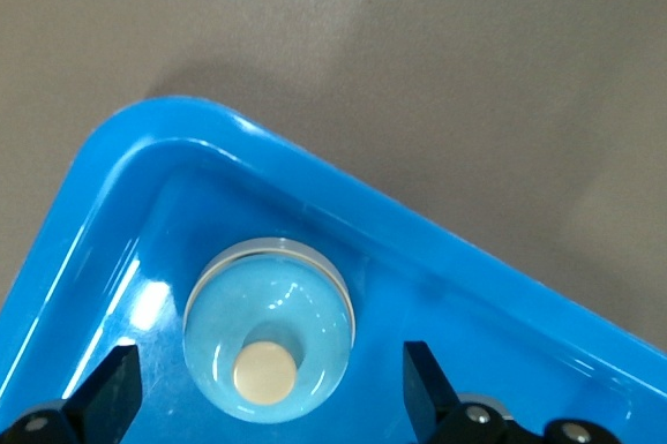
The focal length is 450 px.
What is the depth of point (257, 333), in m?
0.14
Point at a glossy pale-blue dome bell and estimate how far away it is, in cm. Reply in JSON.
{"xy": [268, 328], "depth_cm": 14.1}
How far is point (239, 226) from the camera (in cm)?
16.9
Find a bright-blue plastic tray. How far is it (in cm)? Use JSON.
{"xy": [67, 256], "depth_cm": 13.7}
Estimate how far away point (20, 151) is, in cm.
16.6
